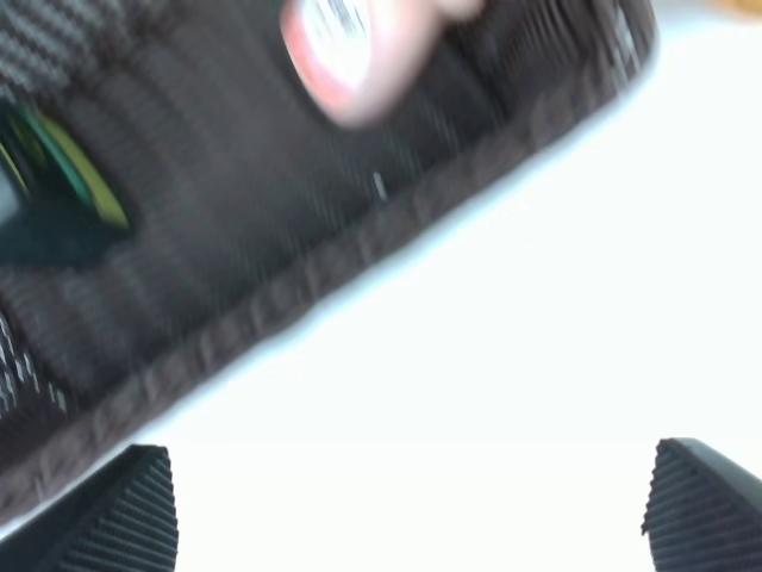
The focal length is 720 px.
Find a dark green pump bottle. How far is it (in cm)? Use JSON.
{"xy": [64, 215], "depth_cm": 24.9}
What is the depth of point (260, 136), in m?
0.31
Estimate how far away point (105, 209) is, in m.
0.28
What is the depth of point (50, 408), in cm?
31.7
